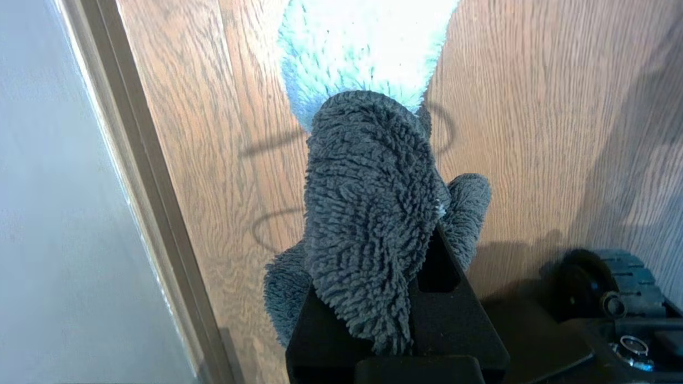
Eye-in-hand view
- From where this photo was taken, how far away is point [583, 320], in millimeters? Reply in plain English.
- From where the picture was taken, point [583, 320] is about 398 millimeters away.
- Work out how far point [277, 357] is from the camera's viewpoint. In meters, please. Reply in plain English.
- Point [277, 357] has a depth from the camera of 0.672 meters.
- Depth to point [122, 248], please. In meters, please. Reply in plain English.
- From the viewpoint of this photo, point [122, 248] is 0.450 meters away.
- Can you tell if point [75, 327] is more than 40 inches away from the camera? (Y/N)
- N.
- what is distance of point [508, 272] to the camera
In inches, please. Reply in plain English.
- Point [508, 272] lies at roughly 22.7 inches from the camera.
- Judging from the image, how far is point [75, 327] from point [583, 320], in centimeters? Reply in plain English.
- Taking depth into account, point [75, 327] and point [583, 320] are 55.3 centimeters apart.
